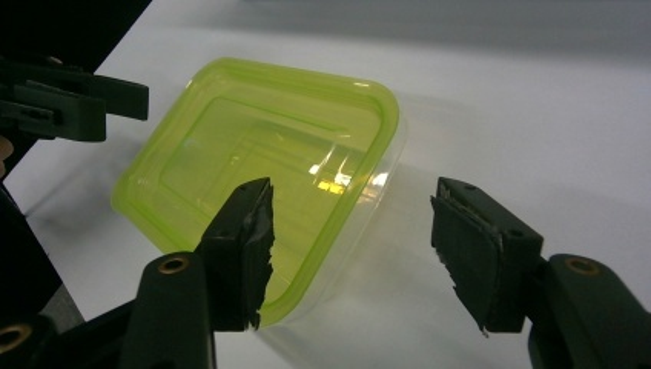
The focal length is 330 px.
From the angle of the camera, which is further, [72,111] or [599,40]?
[72,111]

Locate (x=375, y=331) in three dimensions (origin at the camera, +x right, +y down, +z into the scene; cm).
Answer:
(2.2, 6.6, 14.8)

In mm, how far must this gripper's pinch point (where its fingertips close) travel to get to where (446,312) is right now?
68

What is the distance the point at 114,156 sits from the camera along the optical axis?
0.315 m

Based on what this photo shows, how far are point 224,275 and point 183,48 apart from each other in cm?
34.7

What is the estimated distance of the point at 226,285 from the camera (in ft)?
0.232

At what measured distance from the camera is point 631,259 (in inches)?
4.73

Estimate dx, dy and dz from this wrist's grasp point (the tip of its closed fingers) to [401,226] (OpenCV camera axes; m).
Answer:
(0.029, 0.014, 0.051)

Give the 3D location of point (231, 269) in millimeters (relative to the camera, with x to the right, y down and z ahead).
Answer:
(-20, 18, 70)

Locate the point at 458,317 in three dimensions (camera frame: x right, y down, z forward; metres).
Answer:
(0.055, 0.055, 0.136)

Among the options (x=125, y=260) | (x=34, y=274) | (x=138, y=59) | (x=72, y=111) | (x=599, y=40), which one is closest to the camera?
(x=599, y=40)

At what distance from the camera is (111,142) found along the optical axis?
0.329 m

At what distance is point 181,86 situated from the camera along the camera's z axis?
0.316 meters

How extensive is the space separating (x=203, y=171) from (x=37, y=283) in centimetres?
134.4

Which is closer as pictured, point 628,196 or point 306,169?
point 628,196

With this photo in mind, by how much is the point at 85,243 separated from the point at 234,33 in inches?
8.95

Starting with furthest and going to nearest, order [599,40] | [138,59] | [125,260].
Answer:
[138,59] > [125,260] > [599,40]

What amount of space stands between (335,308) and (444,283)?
5.2 centimetres

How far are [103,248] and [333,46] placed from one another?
235 mm

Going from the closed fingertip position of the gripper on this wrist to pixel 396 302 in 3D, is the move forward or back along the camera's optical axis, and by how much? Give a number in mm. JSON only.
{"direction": "forward", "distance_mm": 37}

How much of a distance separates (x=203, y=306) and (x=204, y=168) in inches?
7.95

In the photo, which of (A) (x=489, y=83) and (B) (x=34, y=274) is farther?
(B) (x=34, y=274)

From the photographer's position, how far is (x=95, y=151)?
33.4cm

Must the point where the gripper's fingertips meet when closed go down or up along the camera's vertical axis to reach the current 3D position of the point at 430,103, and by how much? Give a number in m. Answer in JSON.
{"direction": "up", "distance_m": 0.051}

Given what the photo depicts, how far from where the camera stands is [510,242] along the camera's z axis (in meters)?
0.067

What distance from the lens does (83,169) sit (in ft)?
1.078

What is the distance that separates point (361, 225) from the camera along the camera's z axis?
0.568 feet
